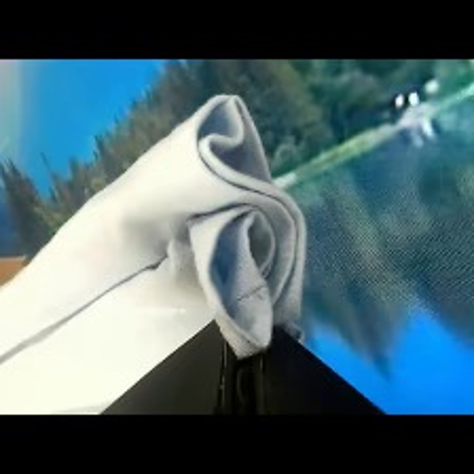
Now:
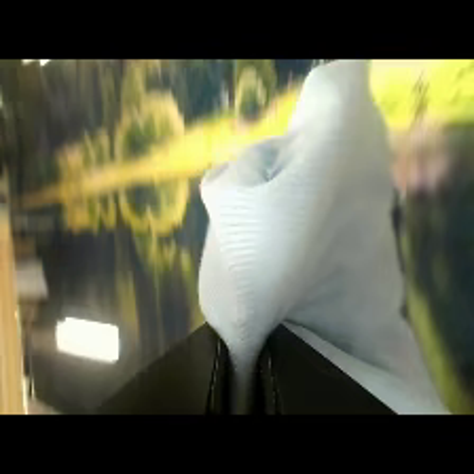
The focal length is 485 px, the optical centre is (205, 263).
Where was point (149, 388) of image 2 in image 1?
on the gripper
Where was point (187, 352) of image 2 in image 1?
on the gripper
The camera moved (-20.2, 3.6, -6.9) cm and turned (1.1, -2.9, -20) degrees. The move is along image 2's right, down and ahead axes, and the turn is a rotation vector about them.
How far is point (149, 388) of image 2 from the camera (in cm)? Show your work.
In image 1: it moves with the camera, so can't triangulate
Depth by eye ≈ 11.4 cm
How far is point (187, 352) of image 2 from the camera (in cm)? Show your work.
In image 1: it moves with the camera, so can't triangulate
Depth by eye ≈ 13.5 cm
